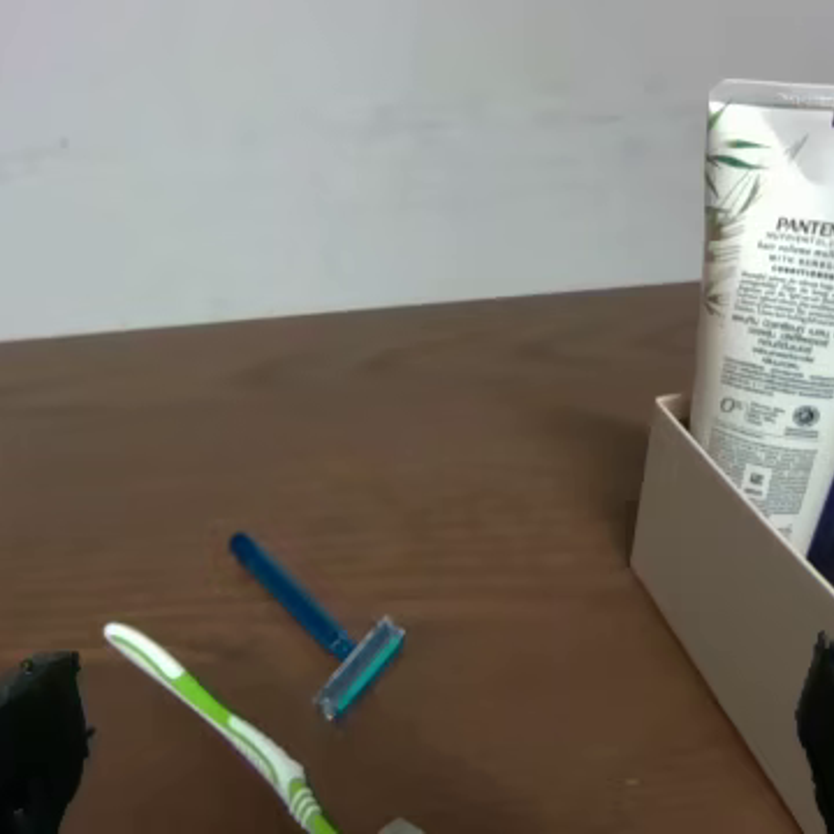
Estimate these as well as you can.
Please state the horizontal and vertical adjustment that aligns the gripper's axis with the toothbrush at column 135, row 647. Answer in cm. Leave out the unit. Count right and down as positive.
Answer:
[-12, 15]
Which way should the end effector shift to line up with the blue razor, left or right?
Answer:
left
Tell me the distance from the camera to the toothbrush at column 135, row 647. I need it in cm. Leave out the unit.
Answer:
31
